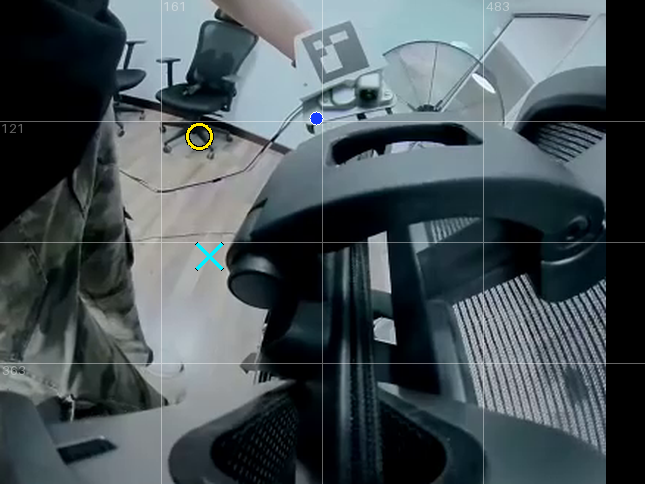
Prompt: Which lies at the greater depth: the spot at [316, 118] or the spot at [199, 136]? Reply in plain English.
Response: Looks like the spot at [199, 136].

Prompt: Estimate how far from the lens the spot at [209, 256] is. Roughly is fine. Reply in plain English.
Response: Looks like 1.21 meters.

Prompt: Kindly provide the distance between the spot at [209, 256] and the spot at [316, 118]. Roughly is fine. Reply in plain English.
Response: Roughly 1.13 meters in a straight line.

